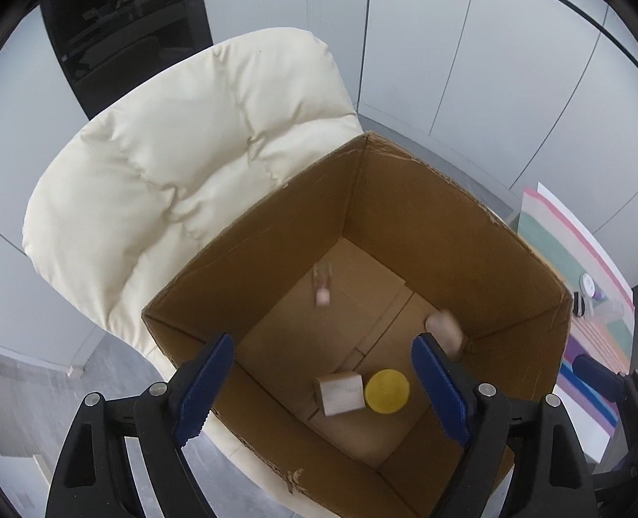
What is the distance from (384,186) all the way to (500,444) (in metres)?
0.29

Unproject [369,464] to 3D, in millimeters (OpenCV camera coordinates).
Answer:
(72, 291, 278)

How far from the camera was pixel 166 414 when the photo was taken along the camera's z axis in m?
0.06

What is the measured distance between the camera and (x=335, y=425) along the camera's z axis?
30.6 centimetres

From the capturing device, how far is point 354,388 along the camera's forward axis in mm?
282

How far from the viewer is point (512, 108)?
744mm

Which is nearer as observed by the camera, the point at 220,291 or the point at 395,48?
the point at 220,291

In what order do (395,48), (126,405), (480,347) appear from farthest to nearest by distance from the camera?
(395,48) → (480,347) → (126,405)

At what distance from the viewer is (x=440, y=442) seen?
0.22 meters

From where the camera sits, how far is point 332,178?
278 mm

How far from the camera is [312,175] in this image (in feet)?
0.81

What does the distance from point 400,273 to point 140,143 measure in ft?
1.30

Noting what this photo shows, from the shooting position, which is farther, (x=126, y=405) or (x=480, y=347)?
(x=480, y=347)

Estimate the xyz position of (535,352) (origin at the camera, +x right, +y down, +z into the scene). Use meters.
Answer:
(0.238, 0.101, 0.197)

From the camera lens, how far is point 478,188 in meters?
1.04

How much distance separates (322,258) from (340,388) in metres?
0.20

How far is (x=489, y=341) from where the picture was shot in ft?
1.01

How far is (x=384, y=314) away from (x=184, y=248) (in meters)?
0.30

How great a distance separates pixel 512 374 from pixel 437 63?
41.50 inches

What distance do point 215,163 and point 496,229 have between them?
33.2cm

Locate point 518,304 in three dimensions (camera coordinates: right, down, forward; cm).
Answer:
(24.6, 5.5, 24.7)

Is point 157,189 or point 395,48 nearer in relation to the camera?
point 157,189

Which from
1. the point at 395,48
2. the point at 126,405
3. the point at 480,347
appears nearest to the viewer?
the point at 126,405
